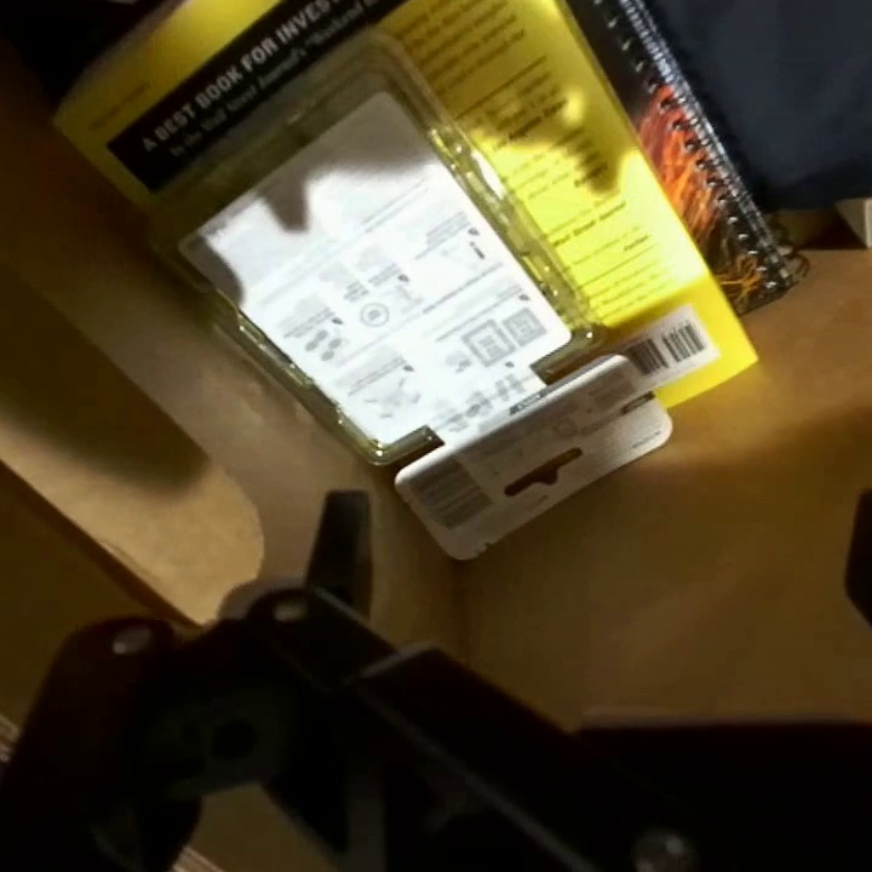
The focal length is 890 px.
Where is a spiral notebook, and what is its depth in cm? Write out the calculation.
Position in the image: (694, 158)
Edges: (651, 163), (710, 126)
Size in the image = √((710 − 651)² + (163 − 126)²) = 70 px
Real size ≈ 2.4 cm
Depth = focal length × real size ÷ size in the image = 890 × 2.4 ÷ 70 = 30.5 cm
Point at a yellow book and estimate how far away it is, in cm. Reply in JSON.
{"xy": [541, 133], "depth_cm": 27.6}
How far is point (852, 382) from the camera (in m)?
0.280
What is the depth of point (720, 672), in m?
0.231
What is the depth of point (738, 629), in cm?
23.8
